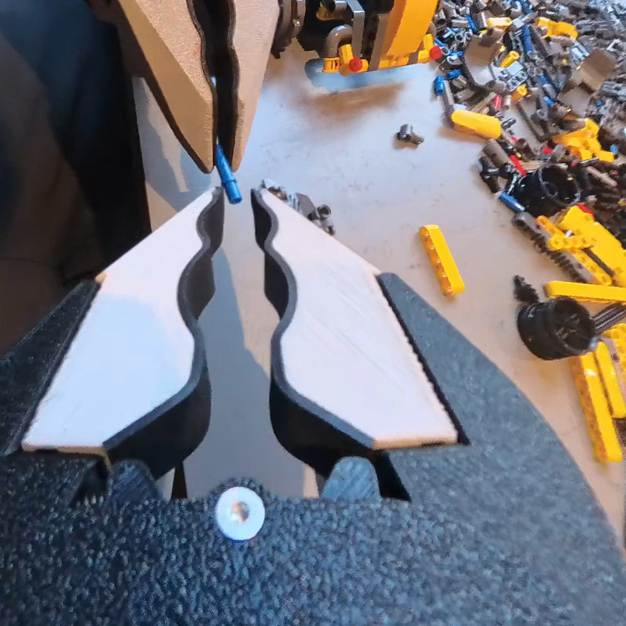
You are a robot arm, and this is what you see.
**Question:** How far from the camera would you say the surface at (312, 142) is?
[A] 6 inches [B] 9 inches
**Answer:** B

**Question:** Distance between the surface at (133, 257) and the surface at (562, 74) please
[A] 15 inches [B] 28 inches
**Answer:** A

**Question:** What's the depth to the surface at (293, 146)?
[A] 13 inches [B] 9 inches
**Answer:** B

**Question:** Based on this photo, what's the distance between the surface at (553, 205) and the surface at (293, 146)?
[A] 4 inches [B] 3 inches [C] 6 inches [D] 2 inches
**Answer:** C

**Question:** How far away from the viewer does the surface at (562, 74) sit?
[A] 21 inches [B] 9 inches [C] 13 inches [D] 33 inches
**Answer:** C

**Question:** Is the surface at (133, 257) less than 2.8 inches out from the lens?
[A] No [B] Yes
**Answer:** A

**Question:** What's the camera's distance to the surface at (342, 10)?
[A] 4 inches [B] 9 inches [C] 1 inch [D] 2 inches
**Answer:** B

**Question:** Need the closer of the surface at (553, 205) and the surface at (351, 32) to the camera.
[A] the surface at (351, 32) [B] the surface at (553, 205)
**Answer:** A

